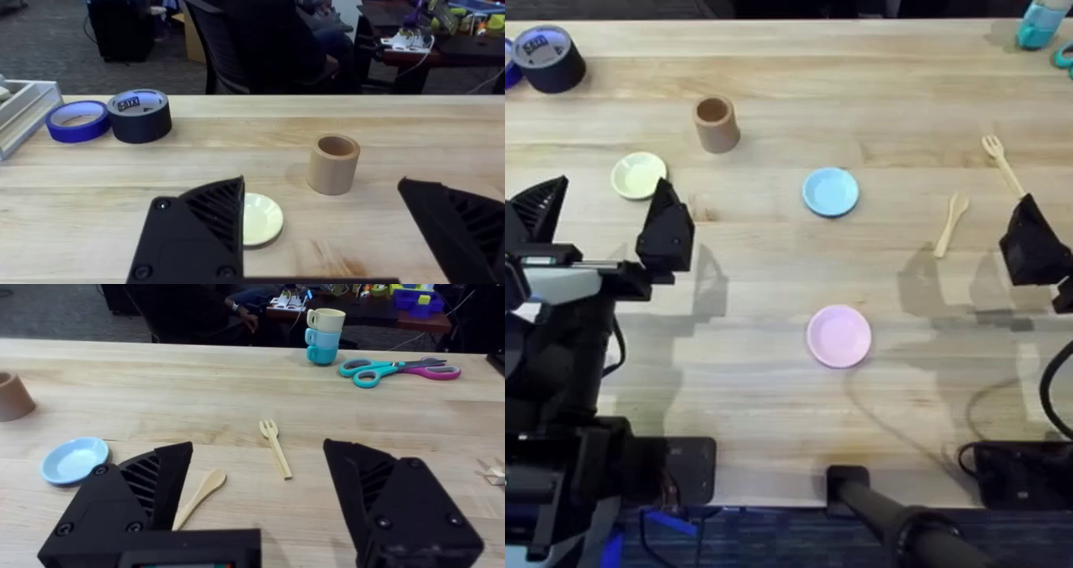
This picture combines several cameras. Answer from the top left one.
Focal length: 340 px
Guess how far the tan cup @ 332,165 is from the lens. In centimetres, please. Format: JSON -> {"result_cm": 40.3}
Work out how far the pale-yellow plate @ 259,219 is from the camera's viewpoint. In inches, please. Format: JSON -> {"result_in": 15.4}
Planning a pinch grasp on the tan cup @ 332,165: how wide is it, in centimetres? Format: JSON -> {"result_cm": 5.6}
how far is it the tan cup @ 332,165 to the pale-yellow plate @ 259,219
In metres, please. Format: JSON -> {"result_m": 0.109}
